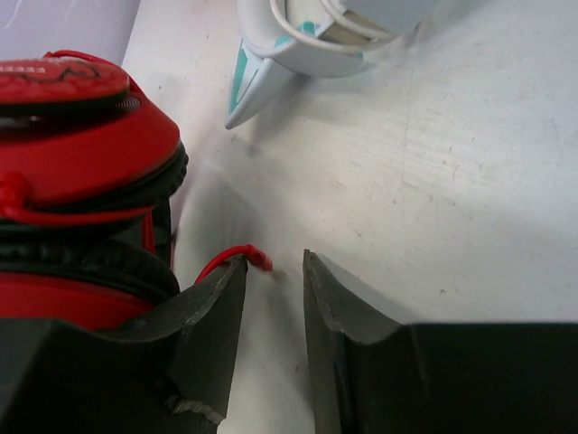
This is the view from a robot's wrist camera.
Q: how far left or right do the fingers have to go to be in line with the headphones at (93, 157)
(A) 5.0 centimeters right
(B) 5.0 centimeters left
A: B
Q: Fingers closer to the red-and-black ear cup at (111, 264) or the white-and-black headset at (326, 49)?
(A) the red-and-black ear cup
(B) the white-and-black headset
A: A
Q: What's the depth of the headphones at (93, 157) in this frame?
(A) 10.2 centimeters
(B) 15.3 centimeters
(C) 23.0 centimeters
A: A
